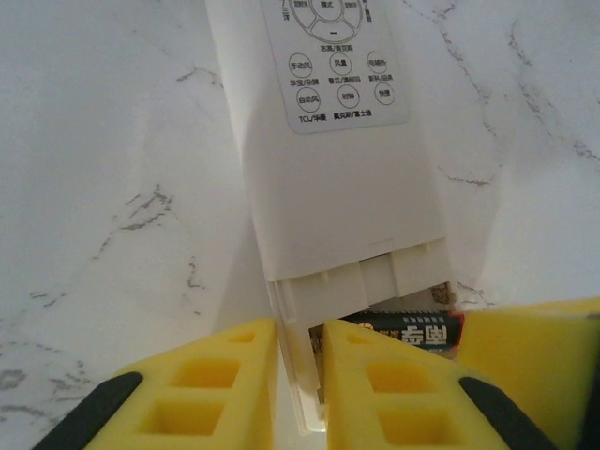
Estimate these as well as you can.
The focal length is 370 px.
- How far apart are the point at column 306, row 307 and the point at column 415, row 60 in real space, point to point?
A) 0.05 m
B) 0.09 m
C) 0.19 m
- B
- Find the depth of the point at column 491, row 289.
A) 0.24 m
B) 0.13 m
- B
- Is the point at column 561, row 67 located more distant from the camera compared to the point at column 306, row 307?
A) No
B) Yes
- B
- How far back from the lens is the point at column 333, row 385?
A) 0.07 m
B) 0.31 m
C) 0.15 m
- A
